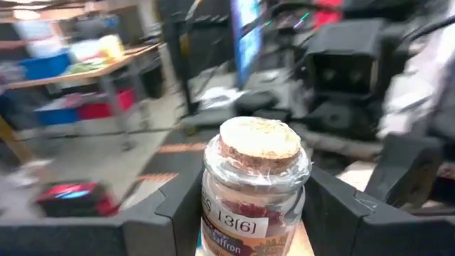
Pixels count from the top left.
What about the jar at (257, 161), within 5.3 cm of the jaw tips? Yes
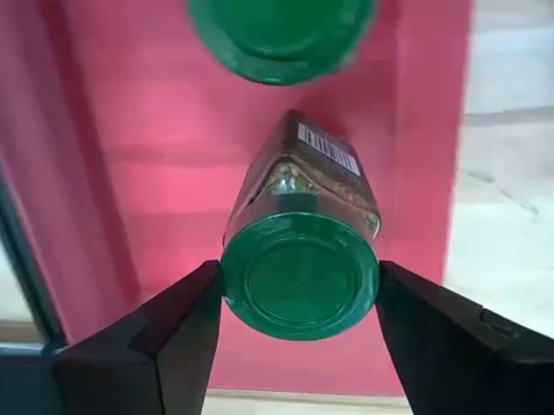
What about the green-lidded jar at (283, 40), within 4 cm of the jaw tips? No
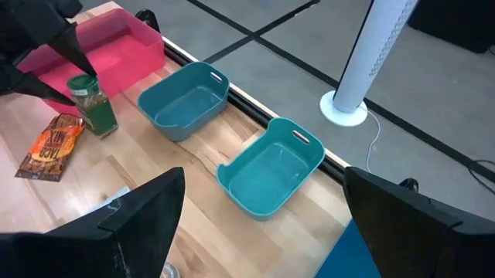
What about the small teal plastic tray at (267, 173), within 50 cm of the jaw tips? Yes
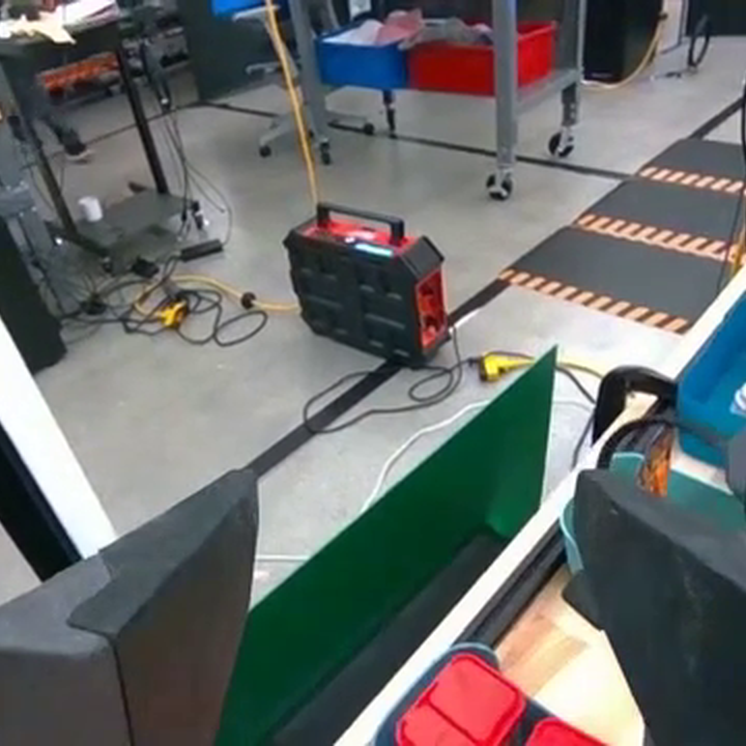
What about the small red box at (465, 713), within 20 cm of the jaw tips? No
